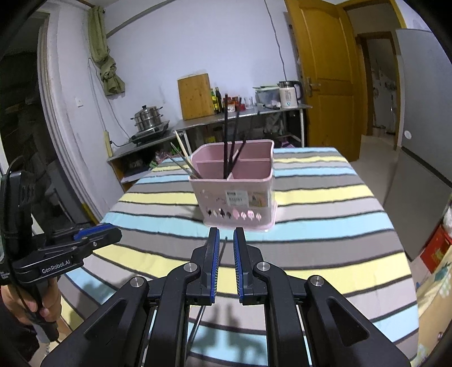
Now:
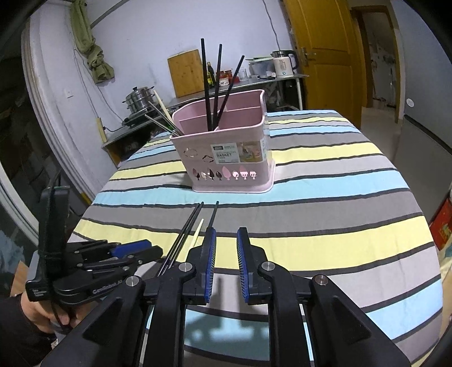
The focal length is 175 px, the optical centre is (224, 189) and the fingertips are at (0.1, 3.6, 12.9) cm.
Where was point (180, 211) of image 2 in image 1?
[192, 243]
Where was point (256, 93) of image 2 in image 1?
[267, 144]
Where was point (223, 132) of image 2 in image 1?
[238, 182]
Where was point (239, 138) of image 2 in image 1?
[250, 188]
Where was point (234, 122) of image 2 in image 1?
[246, 170]
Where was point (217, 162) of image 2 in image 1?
[229, 204]
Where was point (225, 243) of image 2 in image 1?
[231, 273]
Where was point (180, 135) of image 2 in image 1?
[198, 177]
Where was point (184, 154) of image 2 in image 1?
[200, 194]
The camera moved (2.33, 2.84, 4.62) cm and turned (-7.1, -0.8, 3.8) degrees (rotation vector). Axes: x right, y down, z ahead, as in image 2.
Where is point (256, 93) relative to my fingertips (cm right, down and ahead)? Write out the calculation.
Same point in image 1: (267, 144)
Lens distortion: too large to triangulate
Estimated depth ≈ 24.8 cm
Right of the camera ≈ 5.2 cm
Down from the camera ≈ -15.6 cm
From the fingertips = (right, down, depth) - fingertips = (5.2, -15.6, 24.8) - (0.1, 3.6, 12.9) = (5.1, -19.2, 11.9) cm
Between the fingers? no
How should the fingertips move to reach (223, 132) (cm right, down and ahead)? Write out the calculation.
Same point in image 1: (238, 182)
Lens distortion: too large to triangulate
Estimated depth ≈ 21.7 cm
Right of the camera ≈ -0.1 cm
Down from the camera ≈ -7.4 cm
From the fingertips = (right, down, depth) - fingertips = (-0.1, -7.4, 21.7) - (0.1, 3.6, 12.9) = (-0.2, -11.0, 8.8) cm
Between the fingers? no
